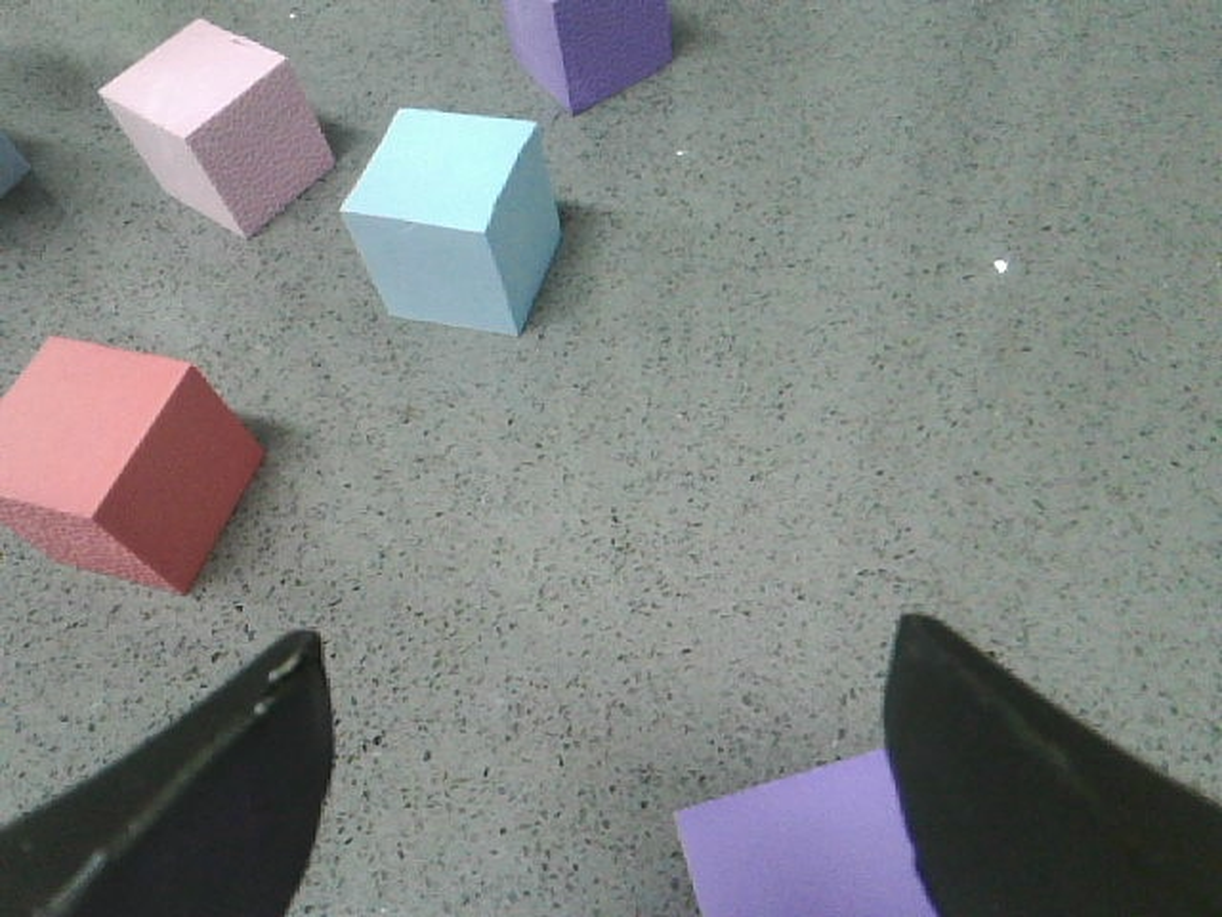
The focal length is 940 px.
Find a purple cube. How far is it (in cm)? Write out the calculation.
Position in the image: (587, 48)
Opposite edges: (516, 56), (671, 56)
Size in pixels = 671 - 516 = 155 px
True size ≈ 7.7 cm
Distance = focal length * true size / size in pixels = 940 * 7.7 / 155 = 46.7 cm
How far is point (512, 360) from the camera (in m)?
0.384
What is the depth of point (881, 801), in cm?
22.2
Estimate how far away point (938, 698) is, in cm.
10.1
